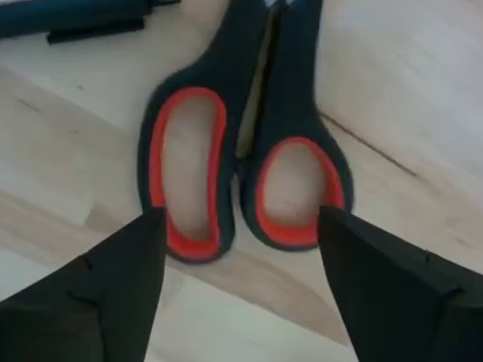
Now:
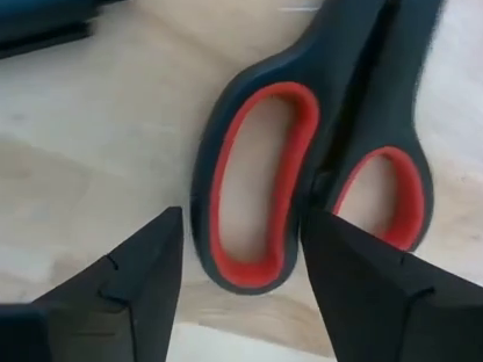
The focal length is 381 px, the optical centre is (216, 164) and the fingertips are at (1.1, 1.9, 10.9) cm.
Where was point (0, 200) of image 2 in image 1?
[57, 151]
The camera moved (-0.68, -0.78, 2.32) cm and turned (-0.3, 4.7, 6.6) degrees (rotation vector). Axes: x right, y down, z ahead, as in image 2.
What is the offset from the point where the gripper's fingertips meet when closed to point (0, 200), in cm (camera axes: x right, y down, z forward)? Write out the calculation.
Same point in image 1: (57, 151)
Lens distortion: small
With the camera's turn undone = (57, 151) rotated by (0.3, -4.7, -6.6) degrees = (18, 169)
Shift in y = 169 - 200 = -31 px
Pixels from centre = 169 - 164 = 5 px
Depth = (focal length * move down - pixels from centre * move ahead) / shift = (381 * (-0.78) - 5 * 2.32) / (-31) = (-297.18 - 11.6) / (-31) = -308.78 / (-31) = 10.0 cm
Right of the camera = (x - centre x) * depth / focal length = (0 - 216) * 10.0 / 381 = -5.7 cm
Down from the camera = (y - centre y) * depth / focal length = (200 - 164) * 10.0 / 381 = 0.9 cm
From the fingertips = (right, down, depth) - fingertips = (-5.7, 0.9, 10.0) - (1.1, 1.9, 10.9) = (-6.8, -1.0, -0.9) cm
Would the fingertips close on that exact spot? no
